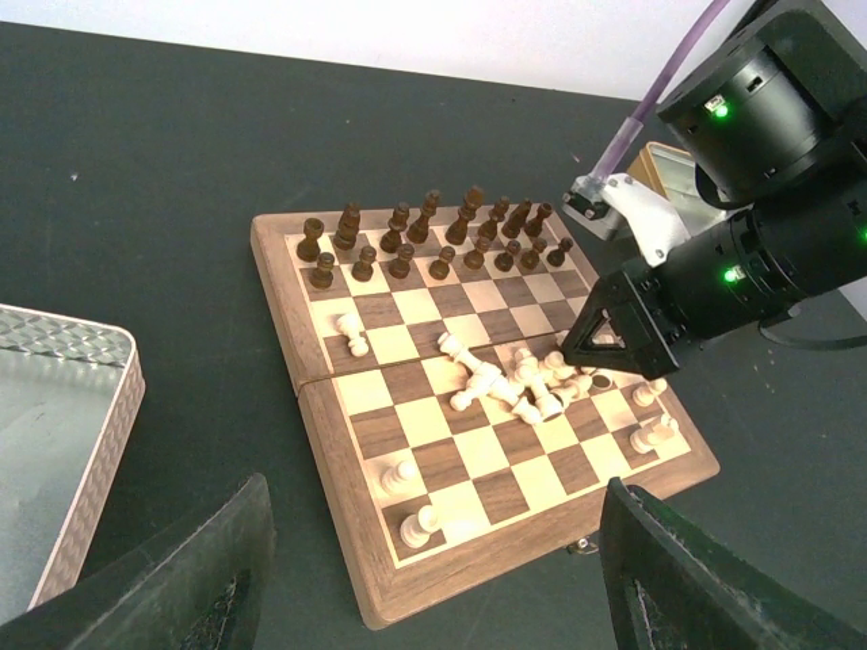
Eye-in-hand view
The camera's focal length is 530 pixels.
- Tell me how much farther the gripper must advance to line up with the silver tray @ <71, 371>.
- 19.1 cm
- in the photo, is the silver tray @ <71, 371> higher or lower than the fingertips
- higher
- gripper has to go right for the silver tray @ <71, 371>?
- no
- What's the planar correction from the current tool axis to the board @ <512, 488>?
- right: 4.5 cm, then down: 16.5 cm
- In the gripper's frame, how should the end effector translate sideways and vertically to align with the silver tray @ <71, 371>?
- left: 21.7 cm, then down: 8.4 cm
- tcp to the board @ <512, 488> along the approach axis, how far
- 18.9 cm
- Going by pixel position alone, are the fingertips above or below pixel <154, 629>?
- above
